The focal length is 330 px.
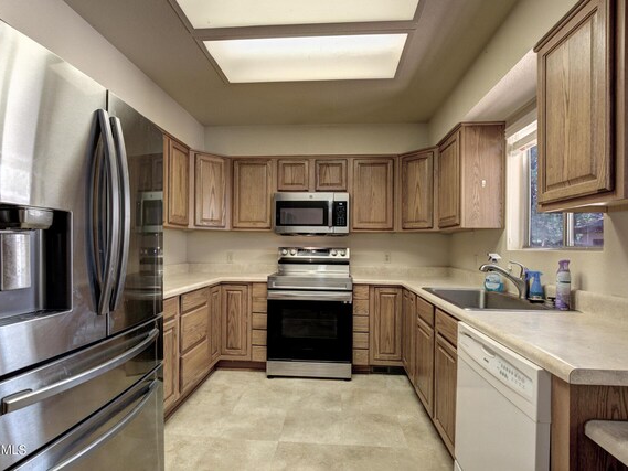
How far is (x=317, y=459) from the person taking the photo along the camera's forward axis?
185cm

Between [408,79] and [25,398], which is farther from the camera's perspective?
[408,79]

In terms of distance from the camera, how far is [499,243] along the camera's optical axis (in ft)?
8.24

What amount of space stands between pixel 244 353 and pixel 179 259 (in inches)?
47.9

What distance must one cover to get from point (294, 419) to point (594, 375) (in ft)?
6.06

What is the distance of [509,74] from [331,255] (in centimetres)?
215

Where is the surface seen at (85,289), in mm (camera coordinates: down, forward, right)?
(165, 982, -698)

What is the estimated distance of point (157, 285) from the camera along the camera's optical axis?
1.43 m

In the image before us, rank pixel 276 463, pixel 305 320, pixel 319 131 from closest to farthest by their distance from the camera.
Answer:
pixel 276 463, pixel 305 320, pixel 319 131

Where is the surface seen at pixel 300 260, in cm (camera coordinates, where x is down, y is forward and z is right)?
(27, 344, -14)

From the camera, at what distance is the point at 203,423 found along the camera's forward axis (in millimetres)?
2174

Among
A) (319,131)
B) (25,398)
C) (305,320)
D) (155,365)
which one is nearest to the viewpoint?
(25,398)

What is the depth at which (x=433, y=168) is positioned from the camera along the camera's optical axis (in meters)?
3.09

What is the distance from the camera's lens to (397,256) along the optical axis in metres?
3.64

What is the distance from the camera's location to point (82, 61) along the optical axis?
72.9 inches

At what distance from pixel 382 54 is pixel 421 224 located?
1540mm

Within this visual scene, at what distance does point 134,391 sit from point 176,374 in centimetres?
107

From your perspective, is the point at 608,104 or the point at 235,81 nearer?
the point at 608,104

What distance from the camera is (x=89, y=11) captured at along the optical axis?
1789mm

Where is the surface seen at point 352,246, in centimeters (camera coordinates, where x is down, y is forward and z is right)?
(12, 364, 42)

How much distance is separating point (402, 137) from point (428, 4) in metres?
1.91

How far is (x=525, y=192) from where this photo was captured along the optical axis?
2393 mm

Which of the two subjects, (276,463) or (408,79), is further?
(408,79)
